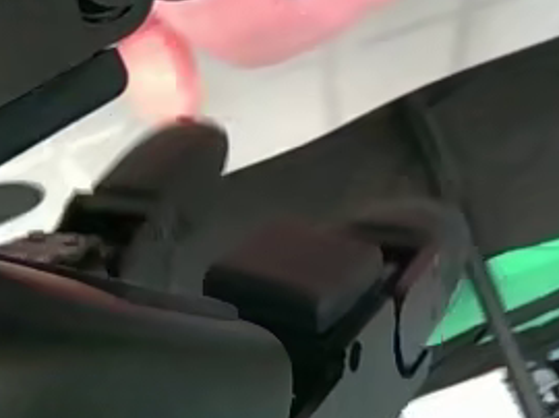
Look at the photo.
Operator: Which one is more in the foreground, the point at (541, 141) or the point at (21, 203)?
Robot: point at (21, 203)
Operator: Is the point at (23, 191) less than 36 cm away from where the picture was taken?
Robot: No.
Operator: please estimate depth for the point at (491, 222)
Report lengths in cm. Just the number.
Robot: 88.3
Operator: Is the point at (473, 168) or the point at (98, 135) the nearer one?
Robot: point at (98, 135)
